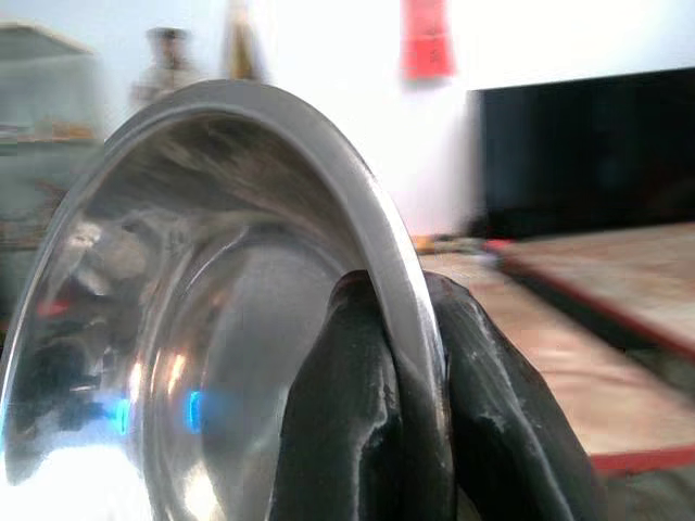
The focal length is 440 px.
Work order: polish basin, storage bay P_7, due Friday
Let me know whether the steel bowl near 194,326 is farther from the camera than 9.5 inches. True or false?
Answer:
False
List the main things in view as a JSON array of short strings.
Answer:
["shiny metal bowl", "black gripper fingers", "large black screen", "red item on the wall", "brownish surfaces with red edges", "shelves", "figurine"]
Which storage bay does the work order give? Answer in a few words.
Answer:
P_7
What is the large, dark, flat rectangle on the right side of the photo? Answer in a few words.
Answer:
a black screen, likely a TV
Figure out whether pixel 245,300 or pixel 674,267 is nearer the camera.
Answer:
Pixel 245,300
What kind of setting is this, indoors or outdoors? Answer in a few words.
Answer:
indoors, in a room
